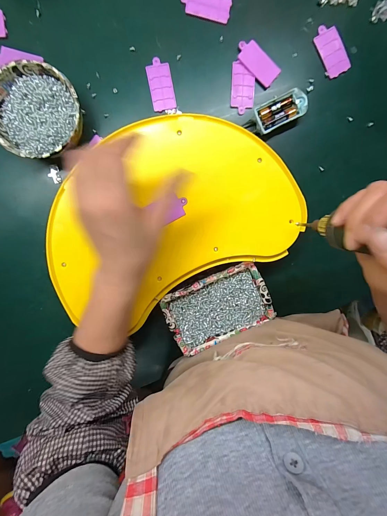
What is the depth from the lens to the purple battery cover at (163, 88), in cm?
33.9
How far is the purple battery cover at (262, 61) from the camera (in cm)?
33.8
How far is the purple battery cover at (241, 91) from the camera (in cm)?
34.5
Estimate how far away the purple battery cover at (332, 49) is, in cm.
34.1
